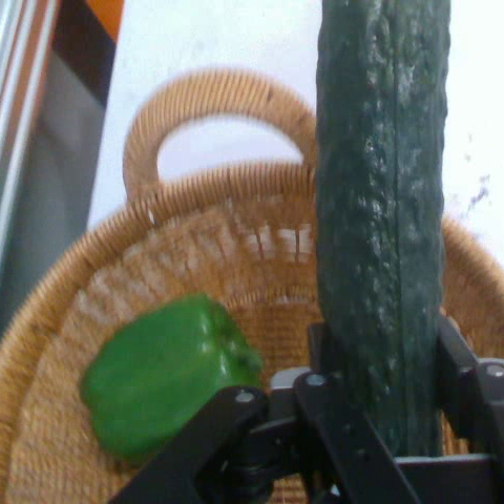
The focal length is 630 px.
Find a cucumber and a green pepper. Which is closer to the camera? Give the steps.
Cucumber: pixel (383, 209), depth ≈ 14.7 cm
Green pepper: pixel (168, 376), depth ≈ 30.2 cm
Comparison: 14.7 < 30.2
Closer to the camera: cucumber
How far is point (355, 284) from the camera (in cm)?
15.0
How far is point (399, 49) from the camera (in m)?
0.146
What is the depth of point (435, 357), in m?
0.156
